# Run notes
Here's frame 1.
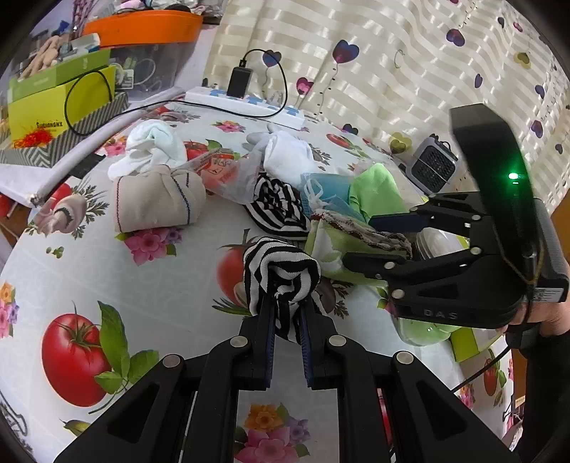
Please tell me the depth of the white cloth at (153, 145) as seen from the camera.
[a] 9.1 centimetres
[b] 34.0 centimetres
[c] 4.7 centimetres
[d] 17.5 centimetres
d
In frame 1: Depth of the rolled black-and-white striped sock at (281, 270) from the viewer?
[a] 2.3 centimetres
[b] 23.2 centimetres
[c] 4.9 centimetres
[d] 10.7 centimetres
d
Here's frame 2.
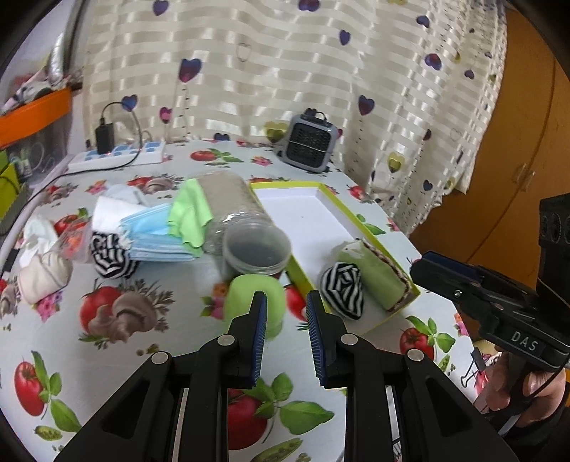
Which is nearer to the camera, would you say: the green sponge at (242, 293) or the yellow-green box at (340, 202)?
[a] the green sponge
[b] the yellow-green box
a
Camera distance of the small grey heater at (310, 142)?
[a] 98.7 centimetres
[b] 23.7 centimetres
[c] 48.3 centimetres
c
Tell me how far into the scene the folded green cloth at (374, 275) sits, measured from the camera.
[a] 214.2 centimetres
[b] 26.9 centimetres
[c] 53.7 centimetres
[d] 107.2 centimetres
b
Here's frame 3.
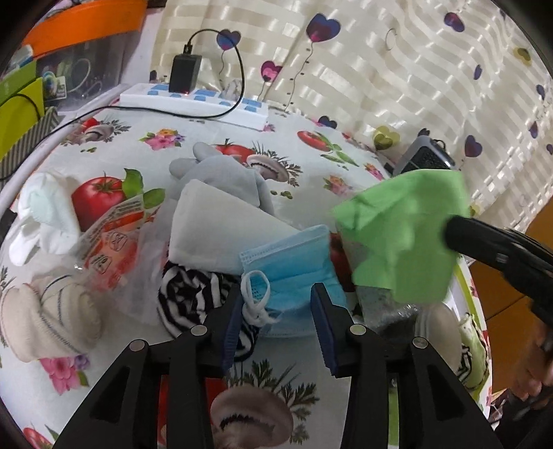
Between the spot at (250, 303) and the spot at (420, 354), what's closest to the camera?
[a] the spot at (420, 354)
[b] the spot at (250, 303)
a
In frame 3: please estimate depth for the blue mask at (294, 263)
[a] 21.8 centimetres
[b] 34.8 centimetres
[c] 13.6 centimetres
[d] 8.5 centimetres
c
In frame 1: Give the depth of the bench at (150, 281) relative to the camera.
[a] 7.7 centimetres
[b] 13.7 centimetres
b
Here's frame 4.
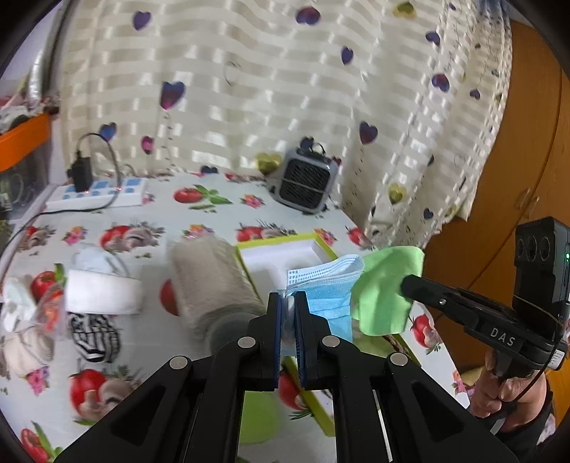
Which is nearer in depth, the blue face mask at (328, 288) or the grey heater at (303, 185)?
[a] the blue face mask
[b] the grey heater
a
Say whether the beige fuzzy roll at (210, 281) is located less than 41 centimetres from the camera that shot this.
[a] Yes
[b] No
a
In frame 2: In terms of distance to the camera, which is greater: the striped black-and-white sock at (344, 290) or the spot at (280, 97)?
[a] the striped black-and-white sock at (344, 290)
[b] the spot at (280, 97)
b
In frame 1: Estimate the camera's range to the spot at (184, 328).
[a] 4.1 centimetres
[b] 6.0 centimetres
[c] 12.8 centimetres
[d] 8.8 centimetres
c
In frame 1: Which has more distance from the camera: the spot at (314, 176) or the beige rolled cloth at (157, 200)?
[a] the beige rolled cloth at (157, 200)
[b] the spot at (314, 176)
b
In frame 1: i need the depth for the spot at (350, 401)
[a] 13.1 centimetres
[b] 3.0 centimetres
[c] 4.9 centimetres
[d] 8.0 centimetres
c
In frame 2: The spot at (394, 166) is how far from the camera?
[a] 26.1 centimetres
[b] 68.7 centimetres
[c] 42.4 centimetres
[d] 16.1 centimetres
b
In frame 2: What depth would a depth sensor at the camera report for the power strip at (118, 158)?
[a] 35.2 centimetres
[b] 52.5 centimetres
a
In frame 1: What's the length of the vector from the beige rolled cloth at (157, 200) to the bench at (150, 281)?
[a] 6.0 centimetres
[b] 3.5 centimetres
a
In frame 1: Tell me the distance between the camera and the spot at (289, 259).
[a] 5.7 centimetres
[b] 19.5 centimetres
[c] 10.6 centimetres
c
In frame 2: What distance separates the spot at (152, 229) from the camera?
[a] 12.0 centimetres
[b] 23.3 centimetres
b
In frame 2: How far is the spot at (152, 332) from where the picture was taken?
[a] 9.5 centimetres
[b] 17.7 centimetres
b
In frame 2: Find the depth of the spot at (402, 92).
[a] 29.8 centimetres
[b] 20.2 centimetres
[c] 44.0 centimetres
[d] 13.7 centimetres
c
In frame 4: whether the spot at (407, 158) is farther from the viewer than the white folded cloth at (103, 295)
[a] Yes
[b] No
a
